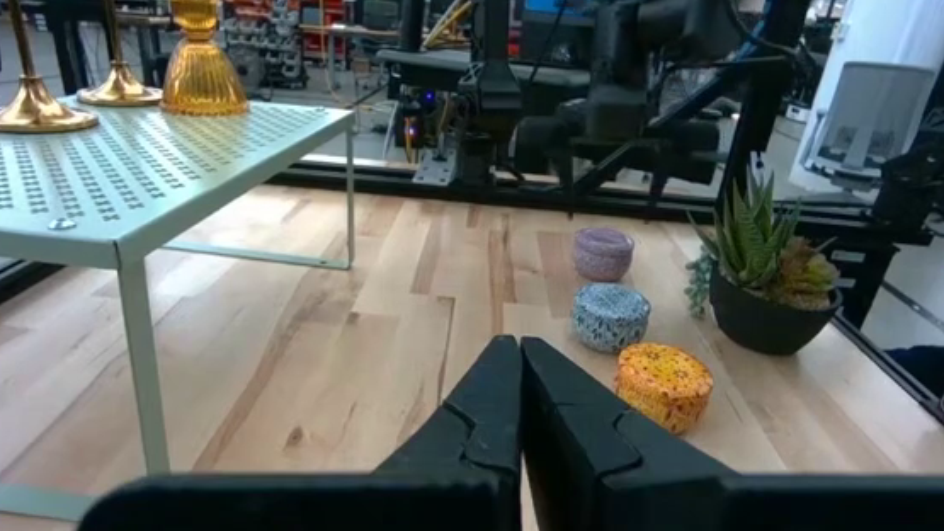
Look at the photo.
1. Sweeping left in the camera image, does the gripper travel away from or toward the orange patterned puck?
away from
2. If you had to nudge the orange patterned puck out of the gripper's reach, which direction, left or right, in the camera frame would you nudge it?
right
